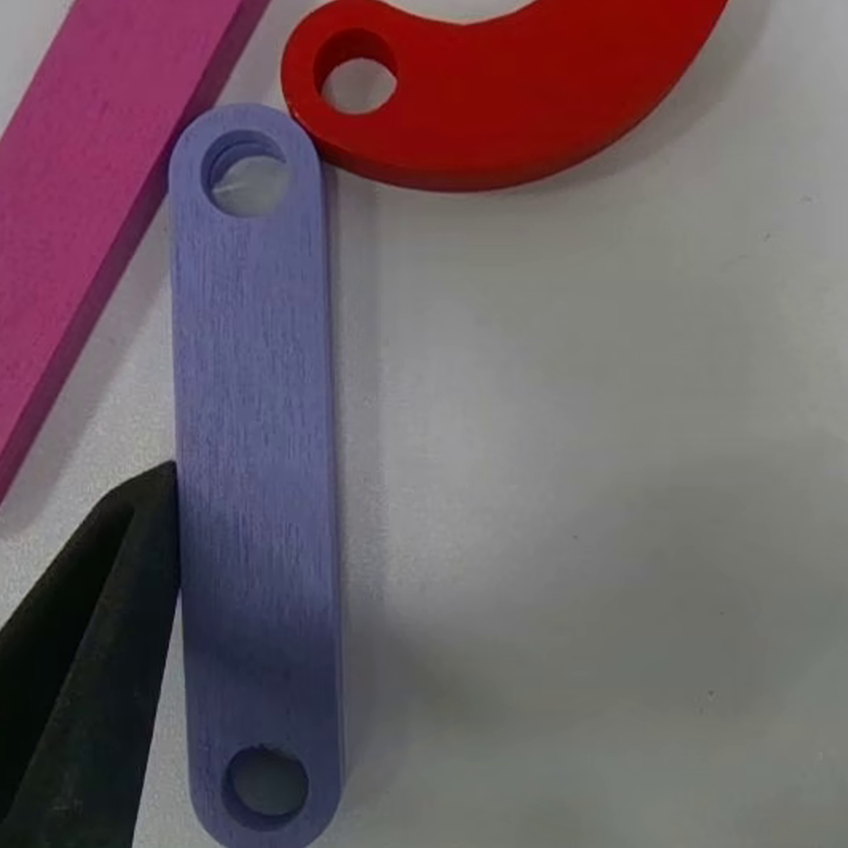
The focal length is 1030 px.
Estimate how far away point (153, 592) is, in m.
0.10
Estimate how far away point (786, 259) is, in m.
0.11
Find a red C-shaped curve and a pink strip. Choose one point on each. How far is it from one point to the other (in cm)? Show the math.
Red C-shaped curve: pixel (533, 83), depth ≈ 11.0 cm
Pink strip: pixel (43, 239), depth ≈ 11.1 cm
Gap across the image ≈ 5.6 cm
Depth gap = 11.1 - 11.0 = 0.1 cm
Distance = √(gap across the image² + depth gap²) = √(5.6² + 0.1²) = 5.6 cm
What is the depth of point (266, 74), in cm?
11.5
